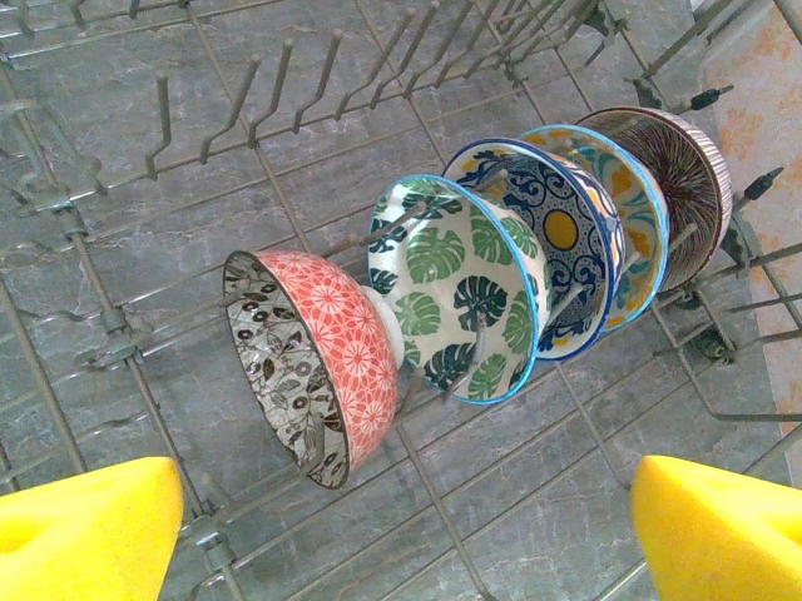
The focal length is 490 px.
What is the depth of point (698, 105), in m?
0.30
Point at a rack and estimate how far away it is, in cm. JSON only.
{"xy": [439, 44], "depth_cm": 39.5}
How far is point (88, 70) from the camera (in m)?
0.32
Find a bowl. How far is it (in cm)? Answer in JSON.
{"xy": [313, 344], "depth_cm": 17.8}
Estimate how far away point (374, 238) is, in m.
0.27
